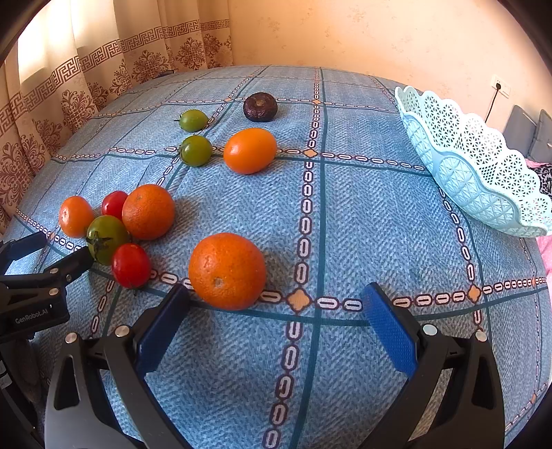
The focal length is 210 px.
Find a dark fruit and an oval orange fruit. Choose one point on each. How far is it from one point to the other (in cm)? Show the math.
Dark fruit: at (259, 106), depth ~ 20.8 cm
Oval orange fruit: at (227, 270), depth ~ 8.9 cm
Difference in the image plane ~ 15.1 cm
Depth difference = 20.8 - 8.9 = 11.9 cm
Straight-line distance = sqrt(difference in the image plane**2 + depth difference**2) = sqrt(15.1**2 + 11.9**2) = 19.2 cm
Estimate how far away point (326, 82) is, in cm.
30.9
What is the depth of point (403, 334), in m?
0.06
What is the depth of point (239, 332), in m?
0.10
